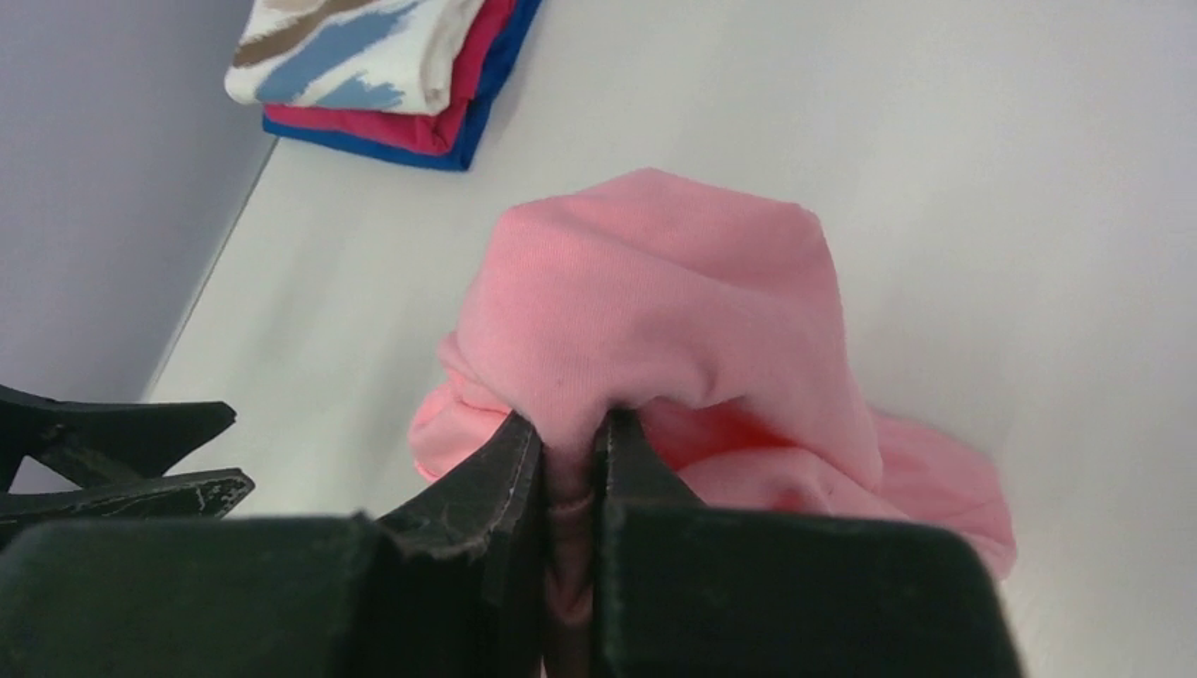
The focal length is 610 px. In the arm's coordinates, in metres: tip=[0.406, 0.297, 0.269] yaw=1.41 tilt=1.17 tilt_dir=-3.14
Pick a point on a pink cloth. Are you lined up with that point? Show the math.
Pink cloth: pixel (650, 307)
Going straight down, the gripper lands at: (568, 408)
Offset right in the picture ≈ 0.027 m
Offset up in the picture ≈ 0.017 m
Picture right, in the arm's axes = (cos(yaw), sin(yaw)) = (cos(1.41), sin(1.41)) = (0.160, 0.987)
Picture up, in the arm's axes = (-sin(yaw), cos(yaw)) = (-0.987, 0.160)
Move = offset right * picture right + offset up * picture up = 0.027 * (0.160, 0.987) + 0.017 * (-0.987, 0.160) = (-0.012, 0.029) m
Target = tip + move = (0.406, 0.297) + (-0.012, 0.029) = (0.394, 0.326) m
Length of the move = sqrt((-0.012)^2 + 0.029^2) = 0.031 m
Lined up (within 0.02 m)? 0.031 >= 0.02, so no
